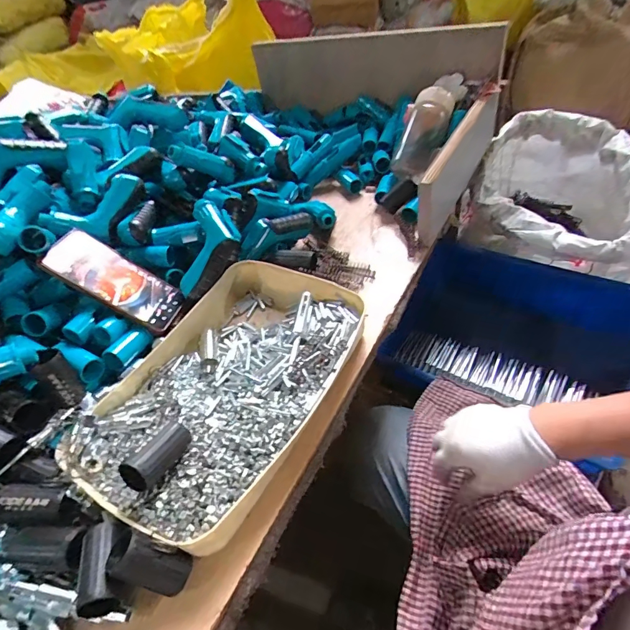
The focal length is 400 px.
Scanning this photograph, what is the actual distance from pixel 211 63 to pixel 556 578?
140.6cm

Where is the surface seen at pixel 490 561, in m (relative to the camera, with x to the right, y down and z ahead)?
(0.173, 0.243, 0.394)

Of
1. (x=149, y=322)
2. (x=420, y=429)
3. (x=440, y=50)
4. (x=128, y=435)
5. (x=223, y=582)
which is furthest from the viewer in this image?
(x=440, y=50)

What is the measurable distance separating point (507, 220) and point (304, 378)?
0.510 meters

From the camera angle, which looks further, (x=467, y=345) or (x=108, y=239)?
(x=467, y=345)

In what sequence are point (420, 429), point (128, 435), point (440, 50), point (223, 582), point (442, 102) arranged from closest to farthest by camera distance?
point (223, 582), point (128, 435), point (420, 429), point (442, 102), point (440, 50)

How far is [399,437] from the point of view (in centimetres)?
58.0

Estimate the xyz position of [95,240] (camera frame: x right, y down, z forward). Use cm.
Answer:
(-28.3, -9.6, 51.6)

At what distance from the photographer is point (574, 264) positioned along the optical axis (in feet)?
2.229

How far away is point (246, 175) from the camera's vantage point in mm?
687

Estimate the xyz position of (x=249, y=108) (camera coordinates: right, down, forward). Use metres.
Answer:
(-0.153, -0.488, 0.943)

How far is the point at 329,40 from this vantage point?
837 mm

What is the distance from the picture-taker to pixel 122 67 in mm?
1495

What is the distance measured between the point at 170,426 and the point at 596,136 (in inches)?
35.46

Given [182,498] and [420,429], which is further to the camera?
[420,429]

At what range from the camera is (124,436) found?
431mm

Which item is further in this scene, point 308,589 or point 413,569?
point 308,589

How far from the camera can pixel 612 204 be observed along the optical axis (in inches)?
33.90

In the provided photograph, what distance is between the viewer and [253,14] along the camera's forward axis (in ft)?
3.551

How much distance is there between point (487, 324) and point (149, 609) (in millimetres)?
671

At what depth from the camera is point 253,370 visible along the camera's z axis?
463mm

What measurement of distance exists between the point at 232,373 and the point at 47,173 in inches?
16.59

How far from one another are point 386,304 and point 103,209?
1.335 ft
